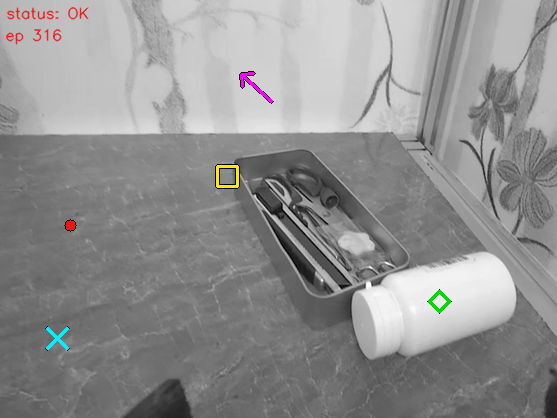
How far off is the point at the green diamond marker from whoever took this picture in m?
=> ~0.211m
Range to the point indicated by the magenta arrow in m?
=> ~0.518m
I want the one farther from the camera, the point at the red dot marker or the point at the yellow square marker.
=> the point at the yellow square marker
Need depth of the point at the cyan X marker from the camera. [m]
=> ~0.266m
